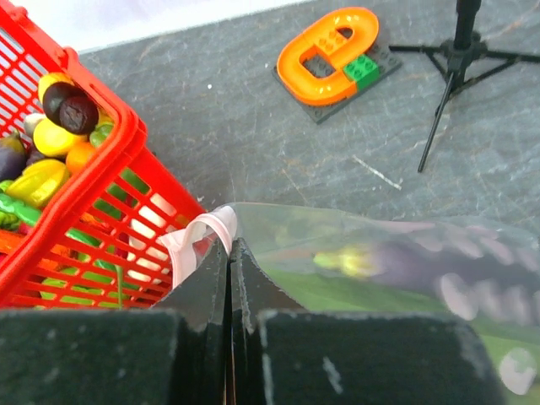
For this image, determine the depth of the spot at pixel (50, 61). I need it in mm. 529
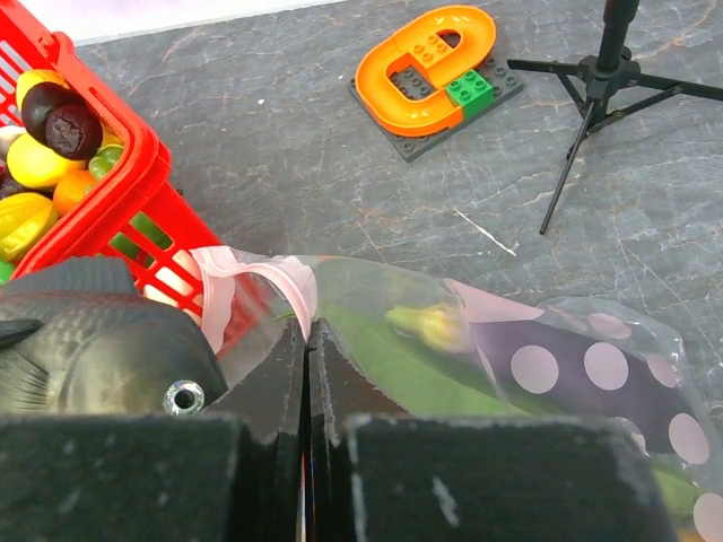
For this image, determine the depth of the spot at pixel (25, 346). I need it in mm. 136
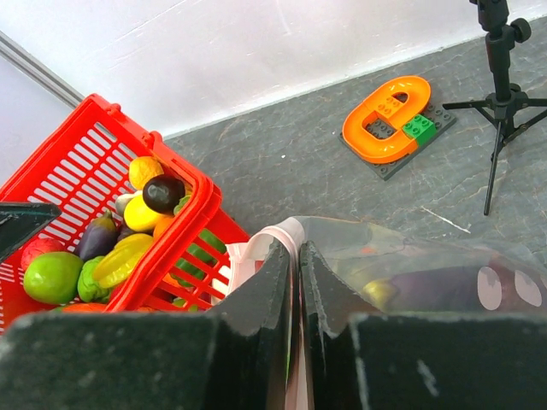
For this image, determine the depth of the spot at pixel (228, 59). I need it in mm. 725
